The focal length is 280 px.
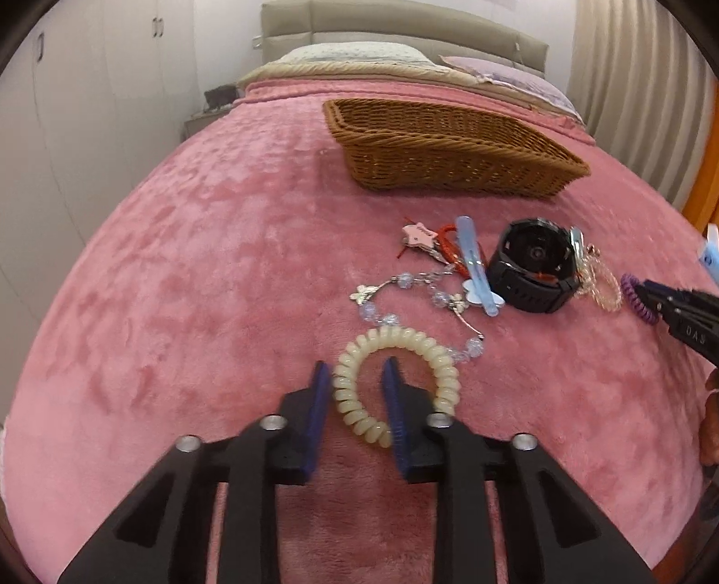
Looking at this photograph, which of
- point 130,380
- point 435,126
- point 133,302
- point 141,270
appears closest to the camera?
point 130,380

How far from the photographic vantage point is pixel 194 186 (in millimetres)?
257

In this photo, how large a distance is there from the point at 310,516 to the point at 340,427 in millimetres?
40

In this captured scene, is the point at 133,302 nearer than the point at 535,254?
Yes

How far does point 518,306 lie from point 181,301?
204 mm

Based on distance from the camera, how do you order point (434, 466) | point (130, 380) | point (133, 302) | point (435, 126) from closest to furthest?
point (434, 466) → point (130, 380) → point (133, 302) → point (435, 126)

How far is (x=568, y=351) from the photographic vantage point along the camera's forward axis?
0.131 metres

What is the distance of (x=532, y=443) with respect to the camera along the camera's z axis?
5.9cm

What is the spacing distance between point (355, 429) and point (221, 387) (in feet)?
0.210

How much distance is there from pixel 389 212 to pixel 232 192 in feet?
0.493

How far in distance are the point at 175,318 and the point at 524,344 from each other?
19.8cm

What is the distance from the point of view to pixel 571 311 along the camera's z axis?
6.01 inches

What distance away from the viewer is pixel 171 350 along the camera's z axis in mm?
124

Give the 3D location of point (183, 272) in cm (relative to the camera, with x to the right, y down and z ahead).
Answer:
(-11.8, -1.4, 16.4)

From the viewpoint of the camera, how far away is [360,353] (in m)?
0.125

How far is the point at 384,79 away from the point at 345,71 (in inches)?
6.32

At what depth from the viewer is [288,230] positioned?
19.4cm

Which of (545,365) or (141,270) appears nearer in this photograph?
(545,365)

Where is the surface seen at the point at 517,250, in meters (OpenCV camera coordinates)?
(0.112, -0.030, 0.177)

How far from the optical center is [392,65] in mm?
881

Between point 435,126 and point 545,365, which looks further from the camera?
point 435,126

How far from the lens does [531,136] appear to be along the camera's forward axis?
0.977 ft

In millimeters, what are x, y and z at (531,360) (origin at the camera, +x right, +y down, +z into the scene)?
(92, 36, 128)
